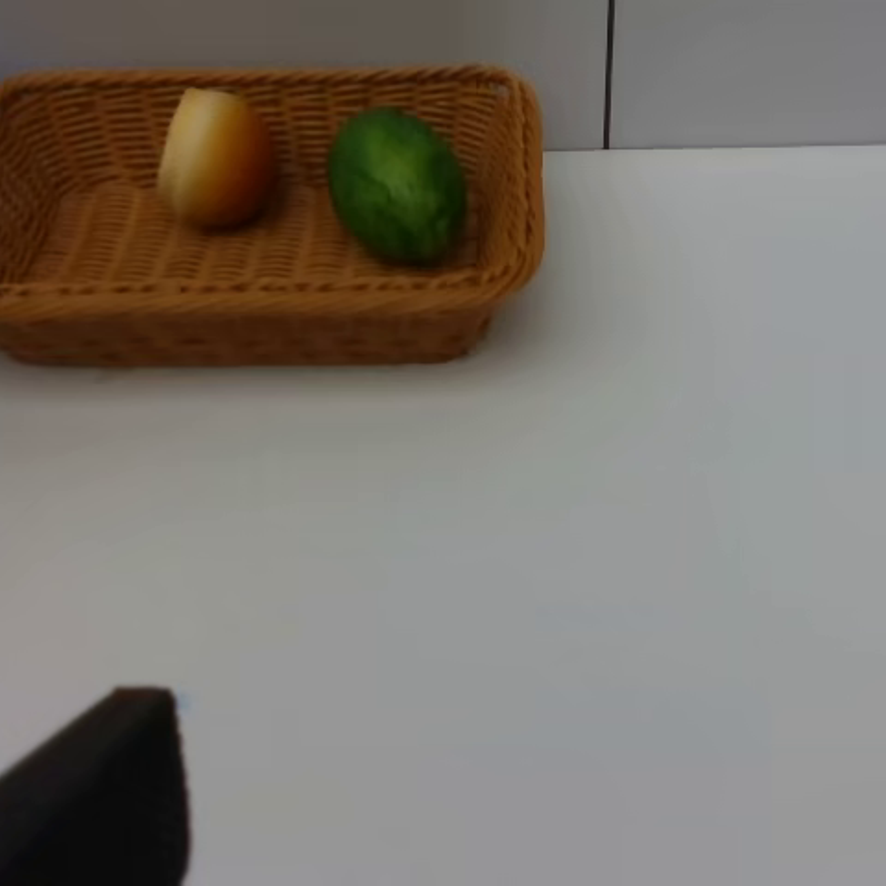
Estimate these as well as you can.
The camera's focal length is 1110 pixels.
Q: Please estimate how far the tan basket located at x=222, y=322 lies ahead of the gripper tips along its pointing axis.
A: The remaining forward travel before the fingers are even with the tan basket located at x=222, y=322 is 0.392 m.
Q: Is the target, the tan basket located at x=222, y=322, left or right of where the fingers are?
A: The lateral correction needed for the tan basket located at x=222, y=322 is to the left.
